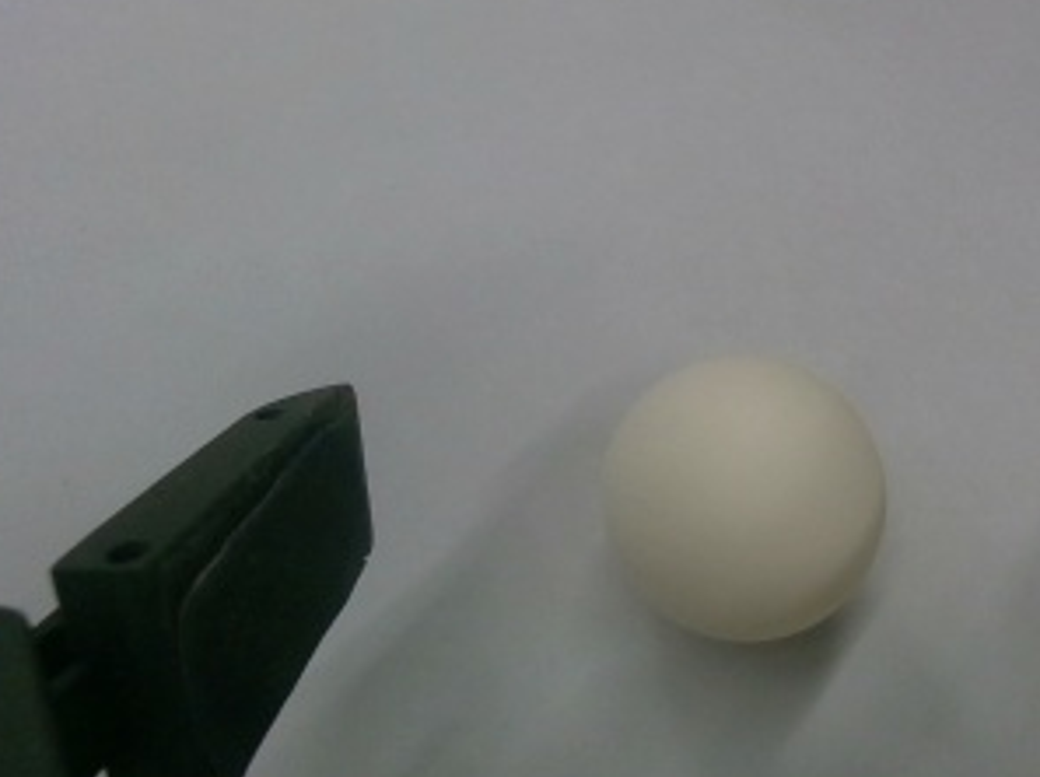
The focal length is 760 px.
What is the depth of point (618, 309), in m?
0.159
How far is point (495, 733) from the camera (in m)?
0.108
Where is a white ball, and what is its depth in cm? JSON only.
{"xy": [744, 484], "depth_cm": 9.5}
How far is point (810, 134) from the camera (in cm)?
20.5
